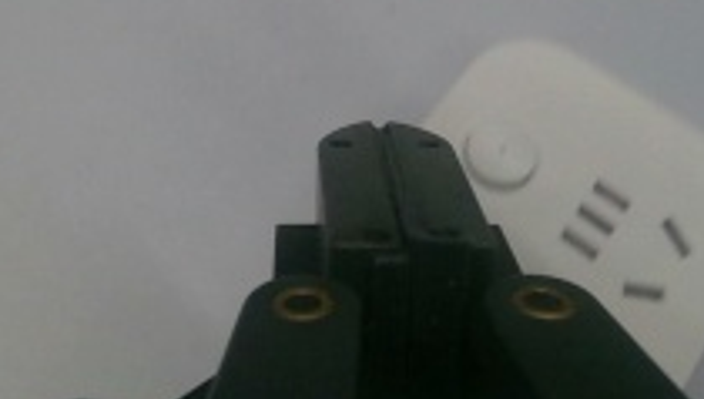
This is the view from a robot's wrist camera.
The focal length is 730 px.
1. Depth check: is the spot at pixel (702, 88) in front of the spot at pixel (484, 95) from the camera's point of view? Format: JSON
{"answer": false}
2. the depth at the strip at pixel (635, 239), in centimeters? Format: JSON
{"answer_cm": 14.4}
3. depth from camera for the spot at pixel (350, 353)
(Unit: centimeters) Format: JSON
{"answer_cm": 6.6}
4. Give me the depth of the spot at pixel (605, 108). (Unit: centimeters) Format: JSON
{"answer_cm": 15.3}
